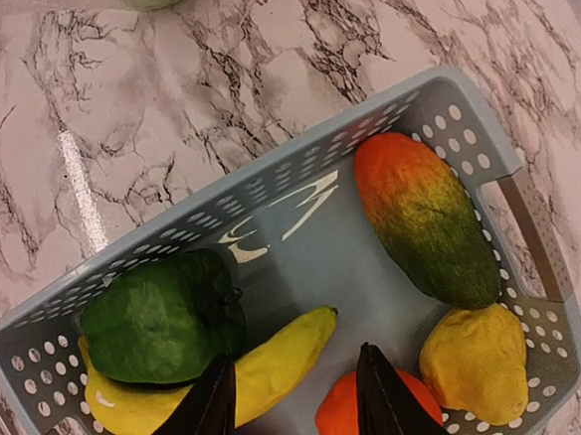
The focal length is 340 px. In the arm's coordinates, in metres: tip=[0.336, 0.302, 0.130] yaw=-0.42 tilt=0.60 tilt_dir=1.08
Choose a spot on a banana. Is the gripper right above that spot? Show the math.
Banana: at (268, 365)
Going straight down, the gripper lands at: (281, 302)
Gap right in the image ~ -0.008 m
Gap up in the image ~ -0.023 m
Image right, in the arm's axes = (cos(yaw), sin(yaw)) = (cos(-0.42), sin(-0.42)) = (0.913, -0.408)
Image up, in the arm's axes = (-sin(yaw), cos(yaw)) = (0.408, 0.913)
Move = gap right * image right + gap up * image up = -0.008 * (0.913, -0.408) + (-0.023) * (0.408, 0.913) = (-0.017, -0.018) m
Goal = tip + move = (0.336, 0.302) + (-0.017, -0.018) = (0.319, 0.284) m
Distance to move = sqrt((-0.017)**2 + (-0.018)**2) = 0.025 m
Lined up (within 0.02 m)? 0.025 >= 0.02, so no
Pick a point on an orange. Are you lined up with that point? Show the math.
Orange: at (335, 420)
Going straight down, the gripper lands at: (281, 302)
Gap right in the image ~ 0.028 m
Gap up in the image ~ -0.062 m
Image right, in the arm's axes = (cos(yaw), sin(yaw)) = (cos(-0.42), sin(-0.42)) = (0.913, -0.408)
Image up, in the arm's axes = (-sin(yaw), cos(yaw)) = (0.408, 0.913)
Move = gap right * image right + gap up * image up = 0.028 * (0.913, -0.408) + (-0.062) * (0.408, 0.913) = (0.000, -0.068) m
Goal = tip + move = (0.336, 0.302) + (0.000, -0.068) = (0.336, 0.234) m
Distance to move = sqrt(0.000**2 + (-0.068)**2) = 0.068 m
Lined up (within 0.02 m)? 0.068 >= 0.02, so no
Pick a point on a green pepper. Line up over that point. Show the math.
Green pepper: at (158, 321)
Going straight down, the gripper lands at: (281, 302)
Gap right in the image ~ -0.059 m
Gap up in the image ~ 0.001 m
Image right, in the arm's axes = (cos(yaw), sin(yaw)) = (cos(-0.42), sin(-0.42)) = (0.913, -0.408)
Image up, in the arm's axes = (-sin(yaw), cos(yaw)) = (0.408, 0.913)
Move = gap right * image right + gap up * image up = -0.059 * (0.913, -0.408) + 0.001 * (0.408, 0.913) = (-0.053, 0.025) m
Goal = tip + move = (0.336, 0.302) + (-0.053, 0.025) = (0.283, 0.327) m
Distance to move = sqrt((-0.053)**2 + 0.025**2) = 0.059 m
Lined up already (within 0.02 m)? 0.059 >= 0.02, so no
